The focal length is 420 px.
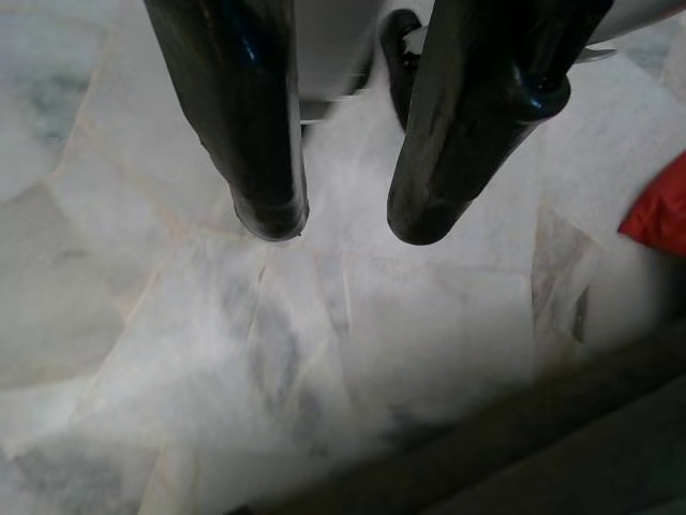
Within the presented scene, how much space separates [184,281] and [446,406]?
0.47 meters

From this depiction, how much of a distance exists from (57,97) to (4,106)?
65 mm

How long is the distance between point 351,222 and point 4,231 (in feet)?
1.56

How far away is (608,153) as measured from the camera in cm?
71.5

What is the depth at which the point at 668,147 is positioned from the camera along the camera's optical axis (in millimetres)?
737

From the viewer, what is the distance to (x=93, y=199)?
22.85 inches

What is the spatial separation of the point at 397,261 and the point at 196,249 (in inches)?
11.81

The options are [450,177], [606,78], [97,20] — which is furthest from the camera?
[606,78]

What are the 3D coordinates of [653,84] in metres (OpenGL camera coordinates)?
(0.527, 0.293, -0.718)

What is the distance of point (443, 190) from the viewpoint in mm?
75

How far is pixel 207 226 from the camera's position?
0.61 meters

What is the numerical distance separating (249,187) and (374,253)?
0.58 metres

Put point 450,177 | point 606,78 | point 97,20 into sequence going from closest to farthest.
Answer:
point 450,177 → point 97,20 → point 606,78

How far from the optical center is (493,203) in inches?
26.88

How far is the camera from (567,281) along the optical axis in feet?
2.41

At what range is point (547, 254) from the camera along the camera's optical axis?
0.72 m

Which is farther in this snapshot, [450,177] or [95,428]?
[95,428]

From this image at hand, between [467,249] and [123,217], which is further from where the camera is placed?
[467,249]

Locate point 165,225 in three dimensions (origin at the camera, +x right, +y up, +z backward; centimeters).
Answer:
(-25.6, 4.2, -59.8)

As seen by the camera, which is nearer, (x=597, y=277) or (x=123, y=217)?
(x=123, y=217)

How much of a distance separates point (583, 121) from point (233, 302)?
0.64 m

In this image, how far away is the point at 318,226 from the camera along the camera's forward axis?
63.4 cm

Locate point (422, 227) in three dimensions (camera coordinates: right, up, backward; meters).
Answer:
(0.016, 0.006, -0.091)
